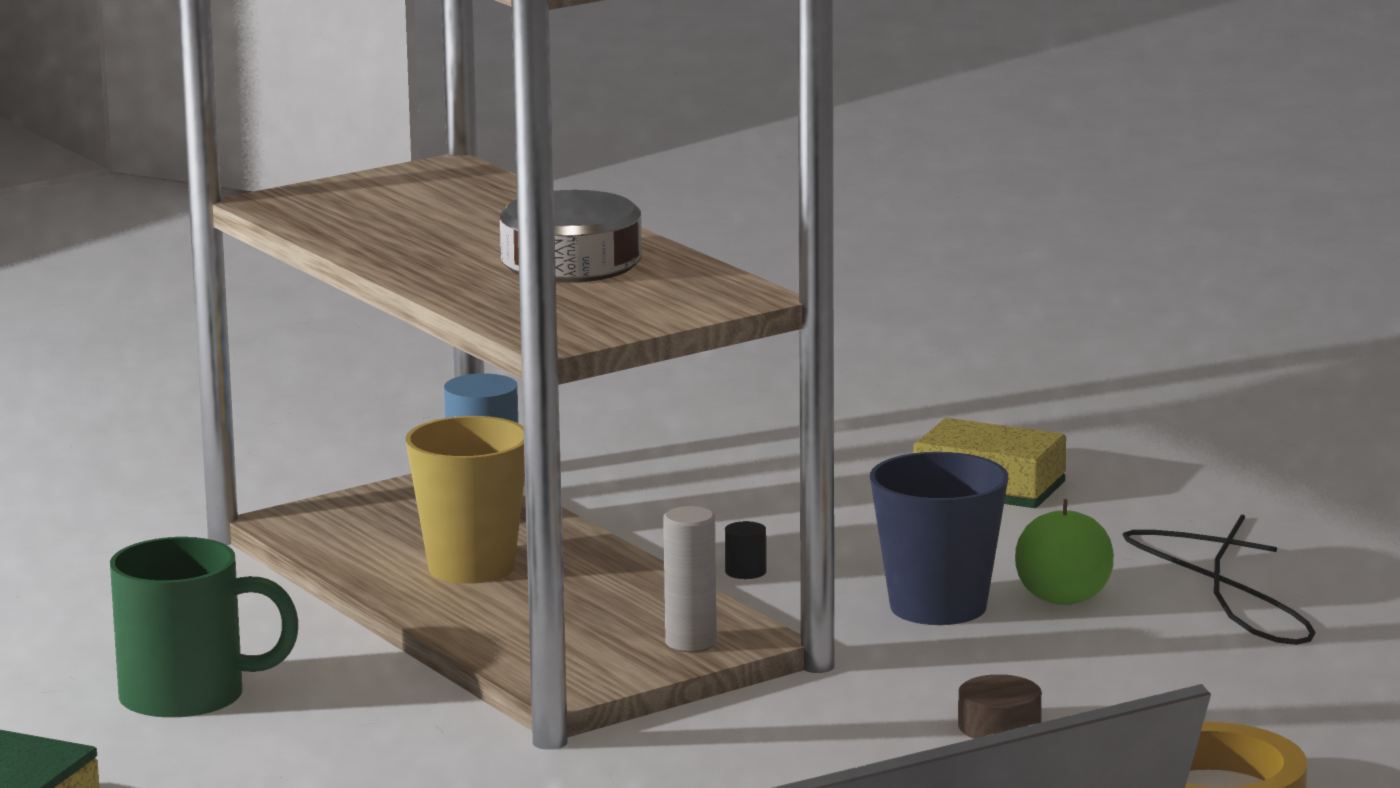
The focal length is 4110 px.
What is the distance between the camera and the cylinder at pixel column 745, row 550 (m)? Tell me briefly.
Depth: 2.61 m.
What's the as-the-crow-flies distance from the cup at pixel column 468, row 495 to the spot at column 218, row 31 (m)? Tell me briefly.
~0.98 m
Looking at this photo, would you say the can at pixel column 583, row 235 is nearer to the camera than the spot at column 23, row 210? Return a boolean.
true
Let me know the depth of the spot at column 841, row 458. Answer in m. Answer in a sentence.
It's about 2.82 m away.
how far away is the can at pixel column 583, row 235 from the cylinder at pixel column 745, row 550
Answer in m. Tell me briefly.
Looks like 0.28 m.
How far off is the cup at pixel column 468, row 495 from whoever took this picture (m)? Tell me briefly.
Roughly 2.55 m.
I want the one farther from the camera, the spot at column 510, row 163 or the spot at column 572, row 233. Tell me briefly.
The spot at column 510, row 163, I'd say.
